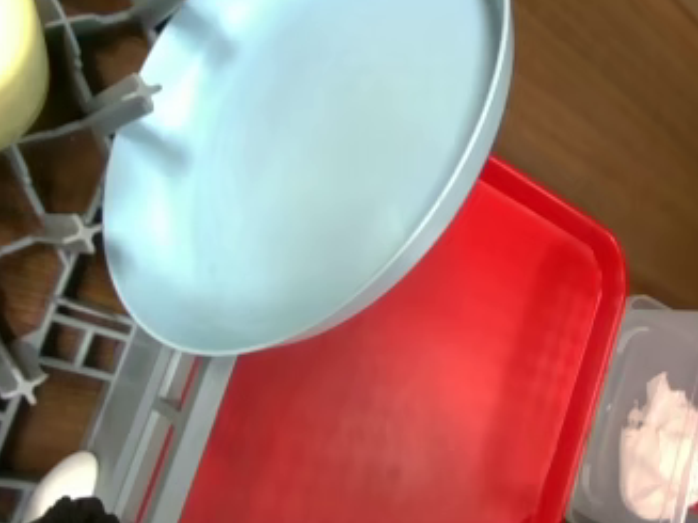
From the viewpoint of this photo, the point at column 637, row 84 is 0.51m away.
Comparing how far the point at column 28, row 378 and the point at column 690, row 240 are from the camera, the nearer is the point at column 28, row 378.
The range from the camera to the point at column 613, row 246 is 0.48m.
